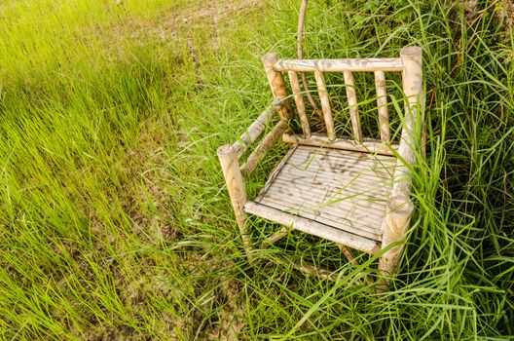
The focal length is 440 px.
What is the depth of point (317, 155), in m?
1.881
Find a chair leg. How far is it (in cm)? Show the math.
Location: (236, 190)
Opposite edges: (226, 144), (250, 259)
Size in pixels = √((250 - 226)² + (259 - 144)²) = 117 px
Real size ≈ 42.6 cm
Distance = focal length × real size / size in pixels = 440 × 42.6 / 117 = 160.2 cm
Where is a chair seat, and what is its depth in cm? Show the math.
Location: (330, 194)
Opposite edges: (248, 202), (386, 200)
Size in pixels = √((386 - 248)² + (202 - 200)²) = 138 px
Real size ≈ 52.3 cm
Distance = focal length × real size / size in pixels = 440 × 52.3 / 138 = 166.8 cm
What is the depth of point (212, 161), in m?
2.176
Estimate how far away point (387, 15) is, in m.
2.034
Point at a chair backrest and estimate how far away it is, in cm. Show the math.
Location: (348, 70)
Opposite edges: (272, 88), (422, 90)
Size in pixels = √((422 - 272)² + (90 - 88)²) = 150 px
Real size ≈ 54.3 cm
Distance = focal length × real size / size in pixels = 440 × 54.3 / 150 = 159.3 cm
